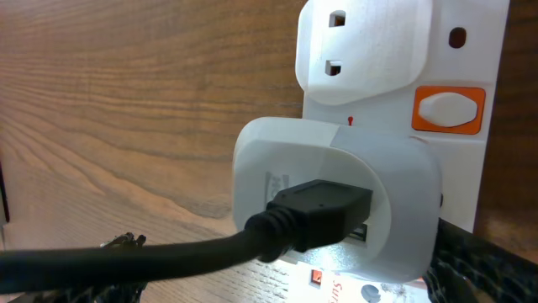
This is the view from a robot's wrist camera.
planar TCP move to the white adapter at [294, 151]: right: 0.3 inches and up: 1.4 inches
